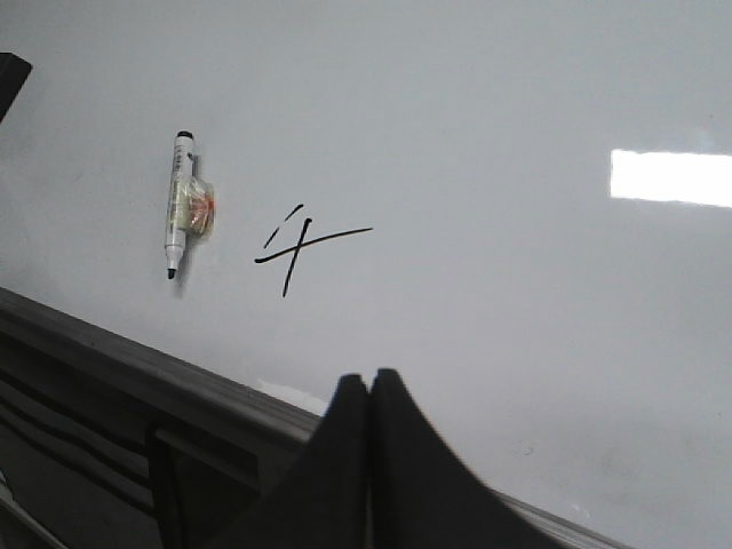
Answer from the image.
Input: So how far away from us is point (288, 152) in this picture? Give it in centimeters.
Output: 44.8 cm
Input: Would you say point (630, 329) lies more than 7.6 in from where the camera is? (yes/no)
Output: yes
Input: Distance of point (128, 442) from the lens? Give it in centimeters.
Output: 56.4 cm
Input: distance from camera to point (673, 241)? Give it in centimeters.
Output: 29.2 cm
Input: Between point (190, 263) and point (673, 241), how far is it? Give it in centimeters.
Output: 34.5 cm
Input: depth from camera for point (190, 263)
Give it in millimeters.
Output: 457 mm
